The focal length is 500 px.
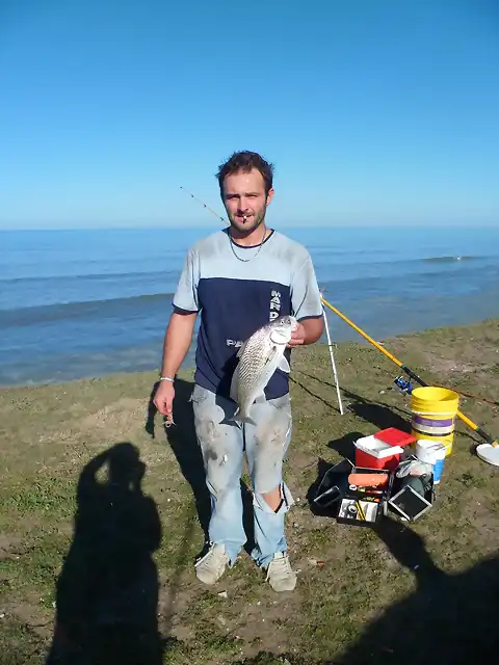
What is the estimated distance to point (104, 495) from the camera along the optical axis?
520 cm

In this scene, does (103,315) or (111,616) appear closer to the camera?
(111,616)

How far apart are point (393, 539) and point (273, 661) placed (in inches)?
63.3

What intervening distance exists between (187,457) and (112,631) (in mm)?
2553

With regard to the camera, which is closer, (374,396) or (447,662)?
(447,662)

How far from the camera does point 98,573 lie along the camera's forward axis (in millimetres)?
4047

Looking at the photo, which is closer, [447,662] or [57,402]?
[447,662]

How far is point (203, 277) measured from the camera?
3336mm

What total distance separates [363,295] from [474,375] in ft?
42.9

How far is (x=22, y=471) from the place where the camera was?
5703 mm

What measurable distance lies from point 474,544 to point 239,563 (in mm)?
2008

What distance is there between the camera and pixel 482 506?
483 centimetres

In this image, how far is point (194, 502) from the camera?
504cm

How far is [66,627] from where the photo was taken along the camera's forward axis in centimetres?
352

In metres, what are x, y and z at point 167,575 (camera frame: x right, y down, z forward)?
(-0.65, 1.93, 4.00)

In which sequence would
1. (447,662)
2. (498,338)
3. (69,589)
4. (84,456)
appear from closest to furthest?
(447,662) < (69,589) < (84,456) < (498,338)

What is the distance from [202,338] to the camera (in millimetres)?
3490

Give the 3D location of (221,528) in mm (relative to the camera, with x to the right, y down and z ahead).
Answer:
(-206, 1462, 3764)

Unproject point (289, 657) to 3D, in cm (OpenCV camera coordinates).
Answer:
(26, 209, 325)

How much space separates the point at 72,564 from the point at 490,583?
3.30m

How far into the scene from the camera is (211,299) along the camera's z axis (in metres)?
3.32

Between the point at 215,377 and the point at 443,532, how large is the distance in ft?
8.63

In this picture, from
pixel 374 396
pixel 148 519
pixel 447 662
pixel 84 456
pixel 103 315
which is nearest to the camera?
pixel 447 662
